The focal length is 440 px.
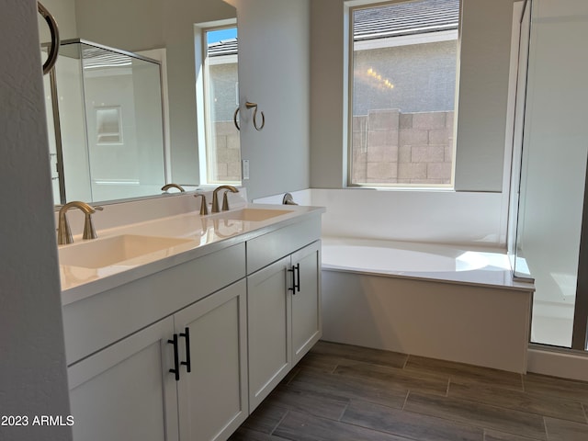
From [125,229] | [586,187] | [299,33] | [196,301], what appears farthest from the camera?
[299,33]

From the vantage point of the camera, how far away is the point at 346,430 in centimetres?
179

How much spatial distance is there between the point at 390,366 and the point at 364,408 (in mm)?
449

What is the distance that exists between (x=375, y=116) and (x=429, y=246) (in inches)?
43.6

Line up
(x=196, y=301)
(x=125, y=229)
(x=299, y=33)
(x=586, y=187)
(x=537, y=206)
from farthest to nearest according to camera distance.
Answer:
(x=299, y=33) → (x=537, y=206) → (x=586, y=187) → (x=125, y=229) → (x=196, y=301)

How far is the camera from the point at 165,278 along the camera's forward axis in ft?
3.99

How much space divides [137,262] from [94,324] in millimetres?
193

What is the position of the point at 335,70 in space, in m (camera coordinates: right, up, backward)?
(0.33, 1.18, -3.42)

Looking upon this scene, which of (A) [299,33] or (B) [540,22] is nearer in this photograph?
(B) [540,22]

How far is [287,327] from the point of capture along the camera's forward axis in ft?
6.59

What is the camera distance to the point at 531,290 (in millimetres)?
2193

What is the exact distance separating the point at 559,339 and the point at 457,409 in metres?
0.76

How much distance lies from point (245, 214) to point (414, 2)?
2169 millimetres

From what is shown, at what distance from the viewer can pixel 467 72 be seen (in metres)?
3.04

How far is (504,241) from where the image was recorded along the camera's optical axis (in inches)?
122

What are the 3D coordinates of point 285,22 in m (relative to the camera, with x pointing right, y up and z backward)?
(-0.06, 1.37, -3.03)

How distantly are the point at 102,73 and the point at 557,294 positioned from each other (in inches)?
99.2

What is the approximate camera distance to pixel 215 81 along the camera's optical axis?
91.4 inches

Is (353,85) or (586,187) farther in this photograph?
(353,85)

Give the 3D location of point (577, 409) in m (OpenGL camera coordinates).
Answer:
(1.24, -0.83, -1.91)

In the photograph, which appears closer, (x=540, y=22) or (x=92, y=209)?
(x=92, y=209)

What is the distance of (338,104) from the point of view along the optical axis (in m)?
3.46

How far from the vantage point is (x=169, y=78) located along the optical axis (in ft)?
6.53
